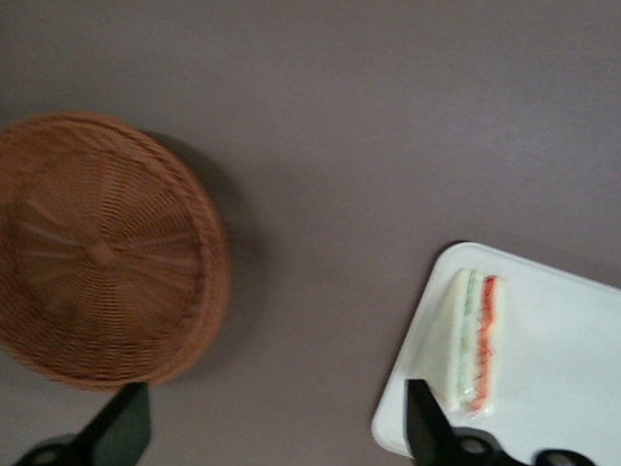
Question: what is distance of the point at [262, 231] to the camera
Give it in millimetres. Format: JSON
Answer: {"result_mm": 473}

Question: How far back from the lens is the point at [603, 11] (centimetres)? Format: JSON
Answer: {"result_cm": 38.9}

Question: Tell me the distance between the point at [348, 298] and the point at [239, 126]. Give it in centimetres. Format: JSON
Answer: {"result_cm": 21.6}

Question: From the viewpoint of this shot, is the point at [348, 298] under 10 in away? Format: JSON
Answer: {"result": false}

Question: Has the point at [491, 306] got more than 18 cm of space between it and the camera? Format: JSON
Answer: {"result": true}

